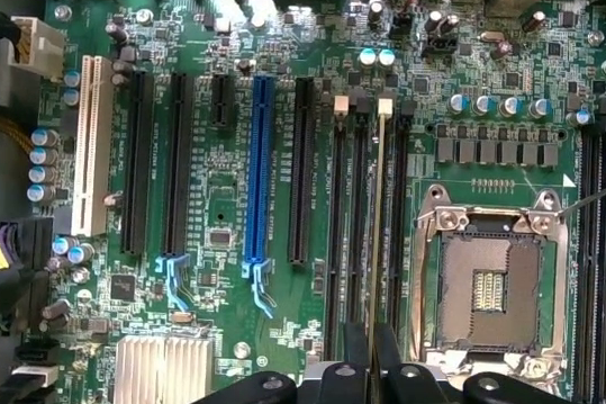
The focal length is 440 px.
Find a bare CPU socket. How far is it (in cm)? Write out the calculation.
Position in the image: (491, 281)
Opposite edges: (486, 350), (492, 234)
Size in pixels = sqrt((492 - 486)^2 + (350 - 234)^2) = 116 px
True size ≈ 5.7 cm
Distance from the camera = focal length * true size / size in pixels = 440 * 5.7 / 116 = 21.6 cm
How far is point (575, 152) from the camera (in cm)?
22.2
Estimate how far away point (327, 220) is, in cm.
22.2
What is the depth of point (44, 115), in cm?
22.2
